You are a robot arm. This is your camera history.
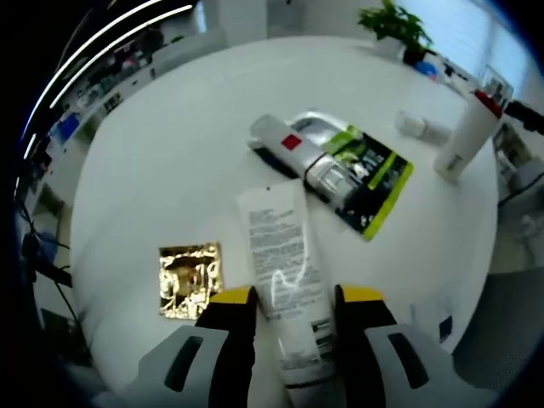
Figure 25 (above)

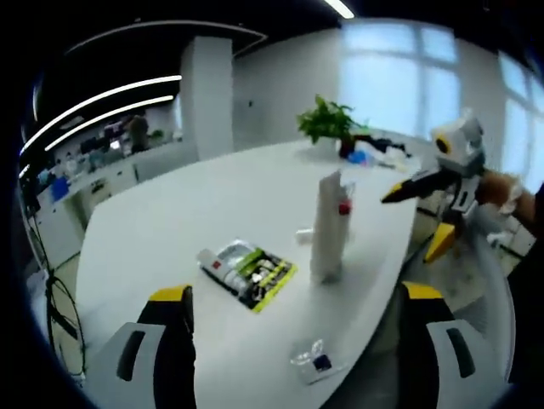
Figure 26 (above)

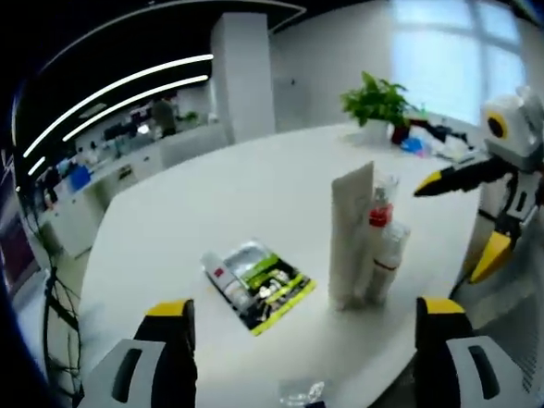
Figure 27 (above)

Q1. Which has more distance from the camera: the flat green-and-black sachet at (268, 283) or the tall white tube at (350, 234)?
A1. The flat green-and-black sachet.

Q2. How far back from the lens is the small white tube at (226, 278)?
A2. 26.0 centimeters.

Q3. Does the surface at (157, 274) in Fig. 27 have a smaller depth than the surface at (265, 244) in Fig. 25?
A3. Nope.

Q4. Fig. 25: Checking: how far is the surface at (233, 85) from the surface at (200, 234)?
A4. 31.2 centimeters.

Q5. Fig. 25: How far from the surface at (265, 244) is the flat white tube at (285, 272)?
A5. 2.5 centimeters.

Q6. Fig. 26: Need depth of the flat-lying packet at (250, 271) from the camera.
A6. 30.6 centimeters.

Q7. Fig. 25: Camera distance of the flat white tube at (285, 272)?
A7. 10.7 centimeters.

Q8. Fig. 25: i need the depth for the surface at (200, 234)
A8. 14.3 centimeters.

